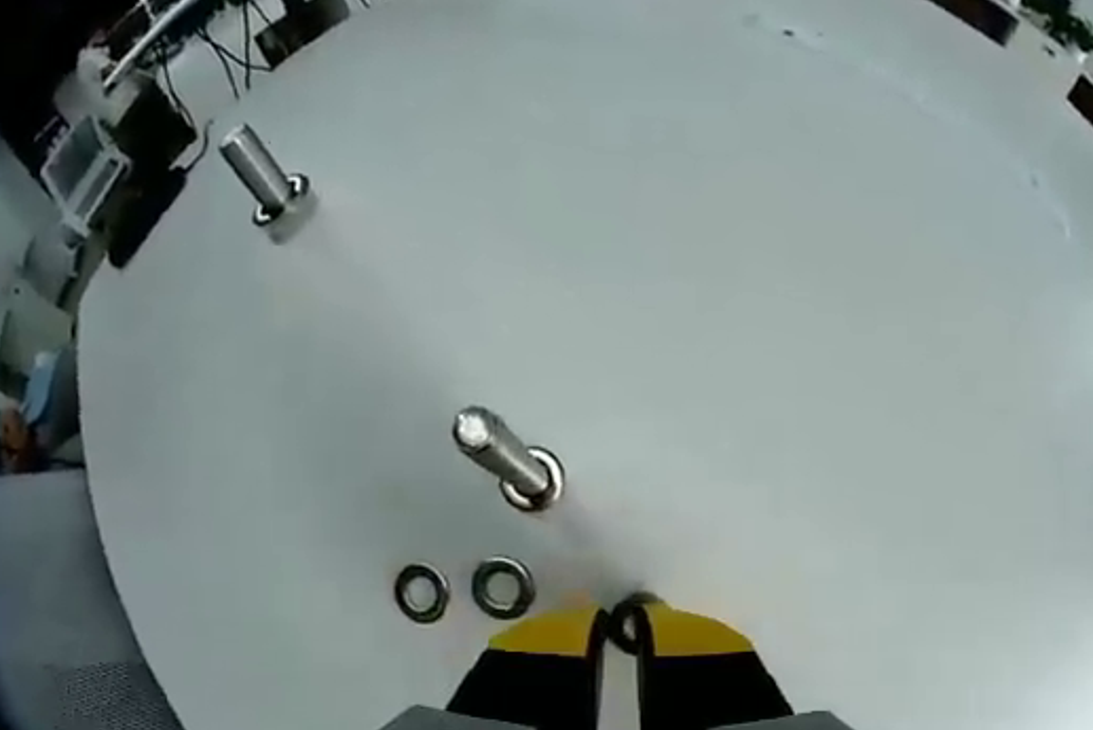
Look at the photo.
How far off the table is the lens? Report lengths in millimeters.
132
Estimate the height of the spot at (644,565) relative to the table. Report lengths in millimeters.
0
